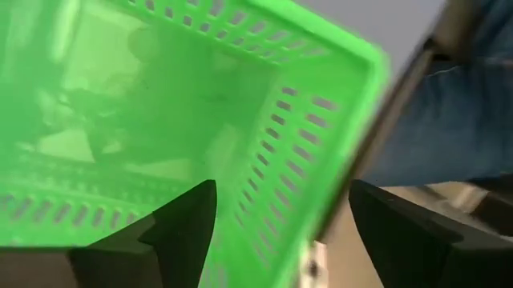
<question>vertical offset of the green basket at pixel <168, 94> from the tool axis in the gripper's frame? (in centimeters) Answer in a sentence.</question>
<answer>It's 3.6cm up.</answer>
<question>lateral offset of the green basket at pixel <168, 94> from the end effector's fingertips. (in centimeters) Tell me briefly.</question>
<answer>5.4cm left, roughly.</answer>
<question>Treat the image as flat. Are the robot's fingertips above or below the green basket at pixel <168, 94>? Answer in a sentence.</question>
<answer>In the image, the robot's fingertips are below the green basket at pixel <168, 94>.</answer>
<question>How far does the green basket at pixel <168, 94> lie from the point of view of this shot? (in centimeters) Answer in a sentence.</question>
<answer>It's about 12.6cm away.</answer>
